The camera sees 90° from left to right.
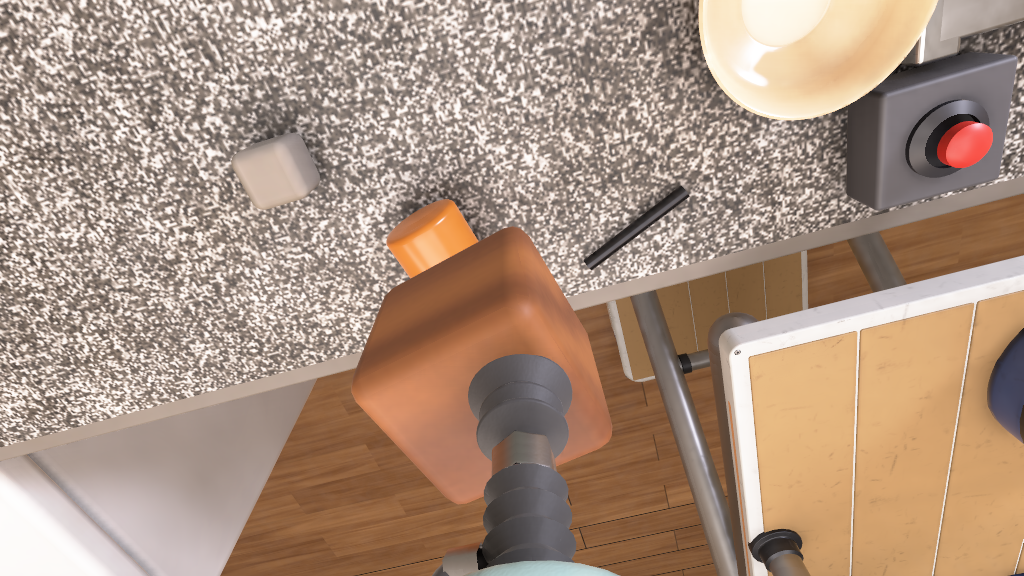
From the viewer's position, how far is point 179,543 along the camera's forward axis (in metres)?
0.82

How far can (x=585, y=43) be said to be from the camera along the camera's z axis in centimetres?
37.1

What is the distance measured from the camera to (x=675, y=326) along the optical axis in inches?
54.72

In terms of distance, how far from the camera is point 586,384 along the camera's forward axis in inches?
5.02

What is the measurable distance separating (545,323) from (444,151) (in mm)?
315

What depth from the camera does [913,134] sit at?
0.36m

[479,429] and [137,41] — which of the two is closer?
[479,429]

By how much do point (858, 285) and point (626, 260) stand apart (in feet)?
4.59

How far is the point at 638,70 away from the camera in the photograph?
14.97 inches

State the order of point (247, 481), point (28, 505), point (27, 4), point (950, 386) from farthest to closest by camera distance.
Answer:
point (247, 481)
point (28, 505)
point (950, 386)
point (27, 4)

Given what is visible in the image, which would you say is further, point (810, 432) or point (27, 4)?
point (810, 432)

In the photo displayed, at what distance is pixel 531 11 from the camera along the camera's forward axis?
1.182ft

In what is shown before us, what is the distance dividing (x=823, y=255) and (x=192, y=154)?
1552 mm

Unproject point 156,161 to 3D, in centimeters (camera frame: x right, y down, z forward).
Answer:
(-27.8, -9.9, 40.2)

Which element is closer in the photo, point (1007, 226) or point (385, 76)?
point (385, 76)

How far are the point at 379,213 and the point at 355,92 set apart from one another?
9.5 centimetres

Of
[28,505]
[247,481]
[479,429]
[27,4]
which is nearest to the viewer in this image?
[479,429]

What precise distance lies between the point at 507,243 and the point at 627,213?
1.020ft

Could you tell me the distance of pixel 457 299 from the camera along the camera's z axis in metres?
0.13

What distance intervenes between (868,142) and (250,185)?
1.487 ft

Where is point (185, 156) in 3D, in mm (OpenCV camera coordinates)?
(-255, -103, 400)

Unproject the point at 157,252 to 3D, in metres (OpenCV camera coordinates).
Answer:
(-0.302, -0.030, 0.437)

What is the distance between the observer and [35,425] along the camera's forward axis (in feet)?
1.71
